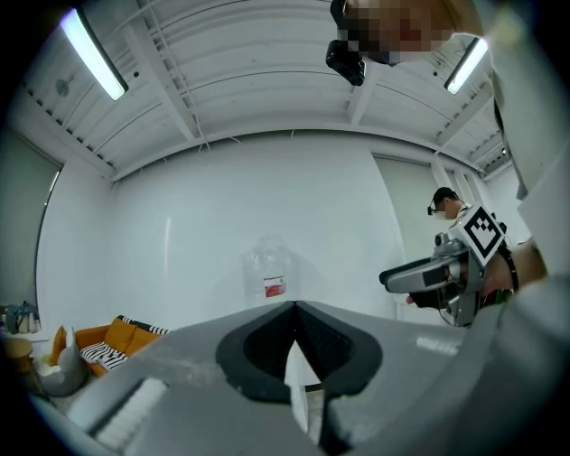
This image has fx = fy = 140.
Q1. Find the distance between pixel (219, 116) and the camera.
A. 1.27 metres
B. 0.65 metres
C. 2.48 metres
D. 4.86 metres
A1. A

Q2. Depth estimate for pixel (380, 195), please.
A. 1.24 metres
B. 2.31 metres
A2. A

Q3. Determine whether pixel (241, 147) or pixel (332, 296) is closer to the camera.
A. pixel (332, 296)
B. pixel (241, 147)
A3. A

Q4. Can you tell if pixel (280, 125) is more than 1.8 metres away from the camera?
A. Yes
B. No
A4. B

